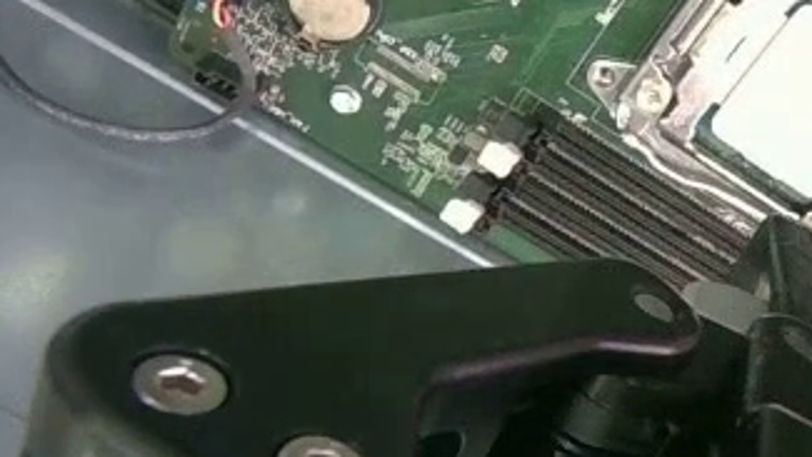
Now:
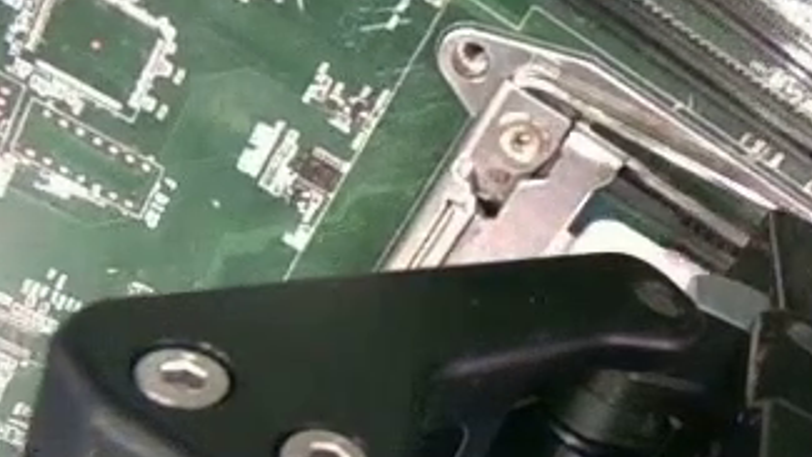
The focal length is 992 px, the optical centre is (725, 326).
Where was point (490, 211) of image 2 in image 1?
[734, 0]
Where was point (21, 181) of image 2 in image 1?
out of view
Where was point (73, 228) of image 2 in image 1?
[465, 5]
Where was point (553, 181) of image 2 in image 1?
out of view
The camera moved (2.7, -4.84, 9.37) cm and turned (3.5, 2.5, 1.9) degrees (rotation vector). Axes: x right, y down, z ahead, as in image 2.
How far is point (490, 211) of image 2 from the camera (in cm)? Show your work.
In image 1: (734, 0)
Lens distortion: small
With the camera's turn undone = (734, 0) rotated by (-3.5, -2.5, -1.9) degrees = (681, 66)
Disparity in x = 681 − 490 = 191 px
Pixels from centre = 681 − 725 = -44 px
Depth = (focal length × move right − pixels from centre × move ahead) / disparity = (992 × 2.7 − (-44) × 9.37) / 191 = (2678.4 − (-412.28)) / 191 = 3090.68 / 191 = 16.2 cm
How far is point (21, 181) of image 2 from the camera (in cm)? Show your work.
In image 1: out of view, so can't triangulate
Depth ≈ 15.7 cm
